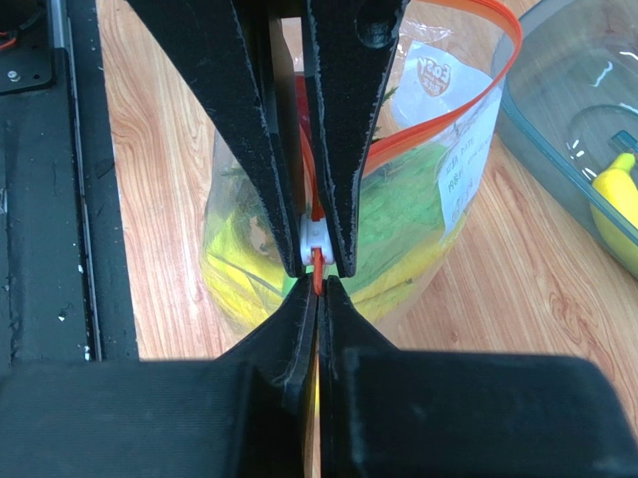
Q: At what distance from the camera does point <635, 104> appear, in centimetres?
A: Roughly 44.1 cm.
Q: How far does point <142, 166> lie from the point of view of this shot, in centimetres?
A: Estimated at 41.4 cm.
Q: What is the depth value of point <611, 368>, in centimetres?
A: It's about 35.6 cm away.
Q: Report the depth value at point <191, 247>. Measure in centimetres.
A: 38.8 cm, roughly.
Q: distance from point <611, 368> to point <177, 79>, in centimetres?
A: Around 48.9 cm, point to point.
